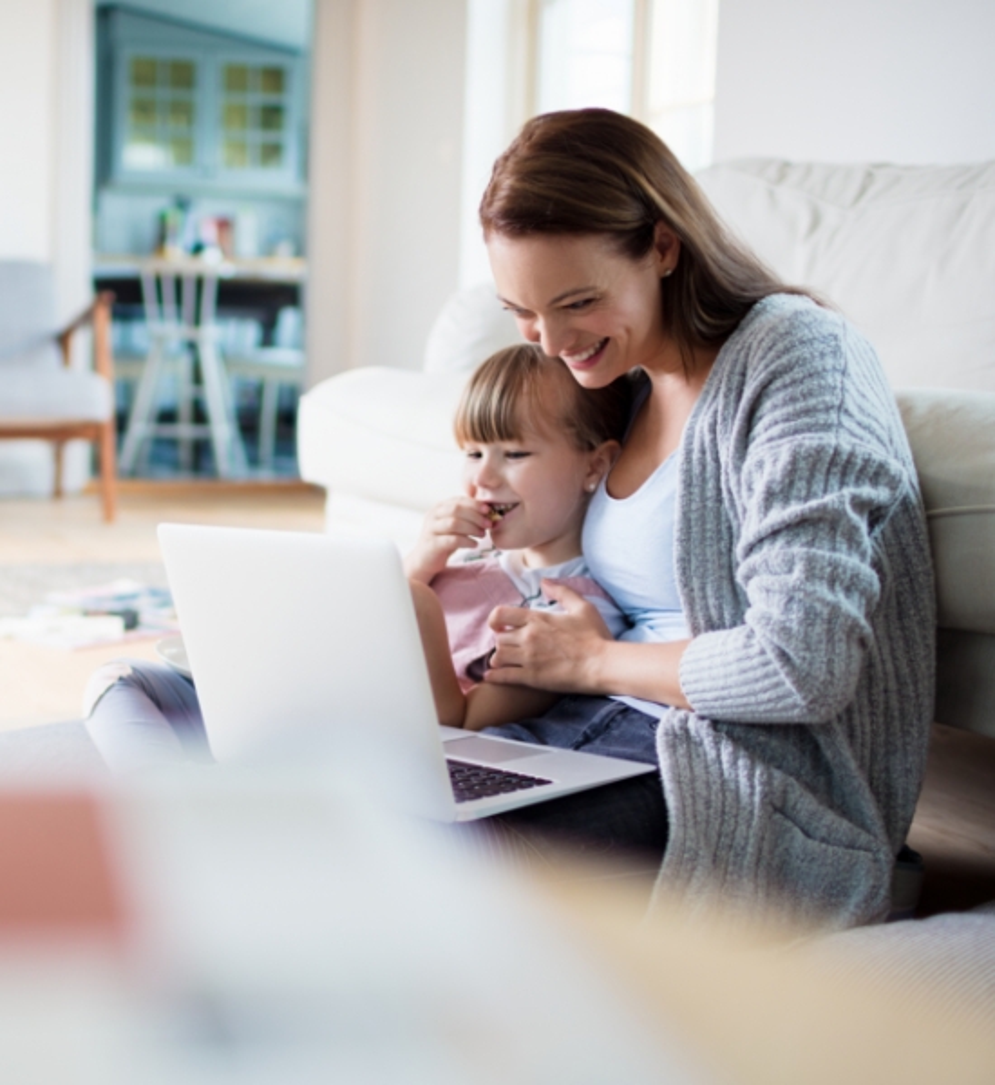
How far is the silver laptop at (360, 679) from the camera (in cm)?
107.0
